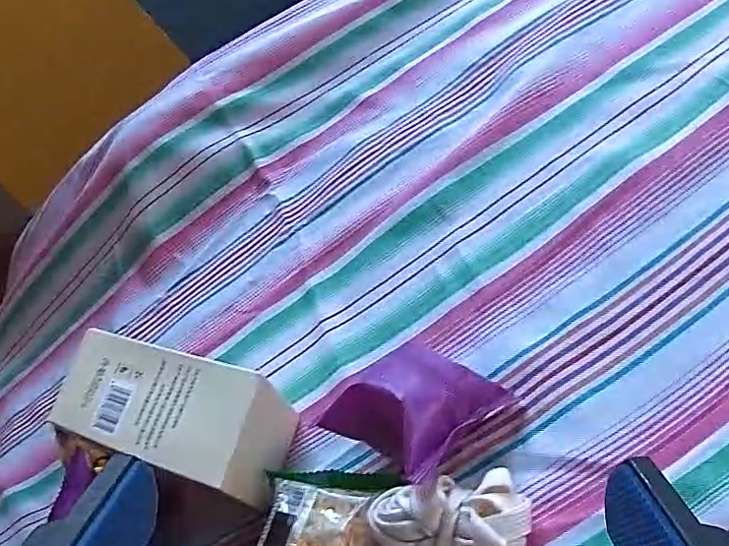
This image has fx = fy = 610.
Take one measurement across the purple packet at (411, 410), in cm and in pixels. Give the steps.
Physical span ≈ 4.1 cm
Edge pixels: (385, 455), (444, 357)
Span in pixels = sqrt((444 - 385)^2 + (455 - 357)^2) = 114 px
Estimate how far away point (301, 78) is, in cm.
39.8
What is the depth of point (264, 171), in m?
0.38
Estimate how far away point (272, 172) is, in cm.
37.7
